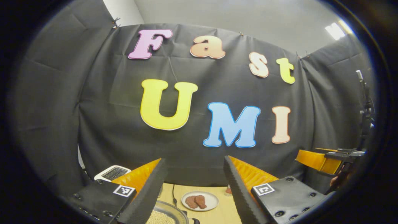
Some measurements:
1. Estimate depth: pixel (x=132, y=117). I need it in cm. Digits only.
66.8
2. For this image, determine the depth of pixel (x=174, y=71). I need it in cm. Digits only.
71.3
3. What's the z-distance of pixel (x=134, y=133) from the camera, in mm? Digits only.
667
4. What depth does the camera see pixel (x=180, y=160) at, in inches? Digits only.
27.6
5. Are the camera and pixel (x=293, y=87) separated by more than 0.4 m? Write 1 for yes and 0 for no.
1
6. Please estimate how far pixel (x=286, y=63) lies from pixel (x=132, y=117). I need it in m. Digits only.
1.325
